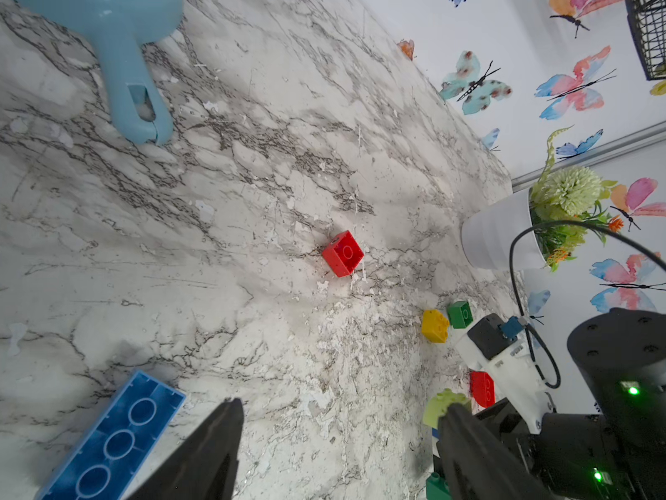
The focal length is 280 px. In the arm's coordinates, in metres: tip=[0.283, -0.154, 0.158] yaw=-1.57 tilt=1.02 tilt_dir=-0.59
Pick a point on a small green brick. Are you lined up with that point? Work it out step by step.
Small green brick: at (461, 318)
Going straight down, the gripper lands at: (201, 382)
Error right in the picture ≈ 0.345 m
Error up in the picture ≈ 0.063 m
Picture right, in the arm's axes = (cos(yaw), sin(yaw)) = (cos(-1.57), sin(-1.57)) = (0.001, -1.000)
Picture up, in the arm's axes = (-sin(yaw), cos(yaw)) = (1.000, 0.001)
Move = error right × picture right + error up × picture up = 0.345 × (0.001, -1.000) + 0.063 × (1.000, 0.001) = (0.063, -0.345) m
New position = tip + move = (0.283, -0.154) + (0.063, -0.345) = (0.346, -0.499) m
Distance to move = √(0.063² + (-0.345)²) = 0.351 m
Lined up (within 0.02 m)? 0.351 ≥ 0.02, so no
